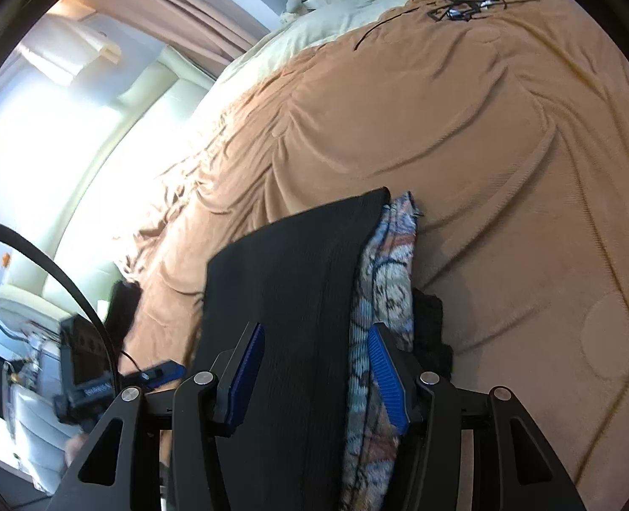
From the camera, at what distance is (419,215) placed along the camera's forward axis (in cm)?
19.2

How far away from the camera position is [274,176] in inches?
15.25

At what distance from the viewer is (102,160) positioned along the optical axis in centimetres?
87.5

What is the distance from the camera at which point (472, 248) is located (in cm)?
15.8

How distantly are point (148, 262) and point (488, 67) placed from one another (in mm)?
884

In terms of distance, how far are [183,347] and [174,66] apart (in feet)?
5.25

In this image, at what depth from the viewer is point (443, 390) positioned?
68 mm

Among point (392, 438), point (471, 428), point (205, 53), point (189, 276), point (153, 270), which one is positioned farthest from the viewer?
point (205, 53)

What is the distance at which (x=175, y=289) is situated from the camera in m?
0.48

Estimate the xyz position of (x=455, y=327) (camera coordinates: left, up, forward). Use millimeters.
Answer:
(-86, -43, 144)

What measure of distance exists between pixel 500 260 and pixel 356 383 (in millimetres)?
116

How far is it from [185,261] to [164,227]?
0.32 meters

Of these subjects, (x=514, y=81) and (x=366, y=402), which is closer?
(x=366, y=402)

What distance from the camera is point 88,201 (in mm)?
818

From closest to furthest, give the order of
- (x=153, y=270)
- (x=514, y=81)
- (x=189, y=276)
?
1. (x=514, y=81)
2. (x=189, y=276)
3. (x=153, y=270)

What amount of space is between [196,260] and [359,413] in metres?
0.43

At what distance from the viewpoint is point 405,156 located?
23.7 cm

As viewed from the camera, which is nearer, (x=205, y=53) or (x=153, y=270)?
(x=153, y=270)

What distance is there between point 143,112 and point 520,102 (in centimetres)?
151.2

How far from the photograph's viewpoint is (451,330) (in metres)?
0.14

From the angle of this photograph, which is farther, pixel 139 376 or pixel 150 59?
pixel 150 59

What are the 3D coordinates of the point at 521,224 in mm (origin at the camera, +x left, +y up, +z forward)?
(-137, 22, 141)

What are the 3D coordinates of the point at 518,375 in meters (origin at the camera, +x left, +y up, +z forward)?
(-0.114, -0.066, 0.107)
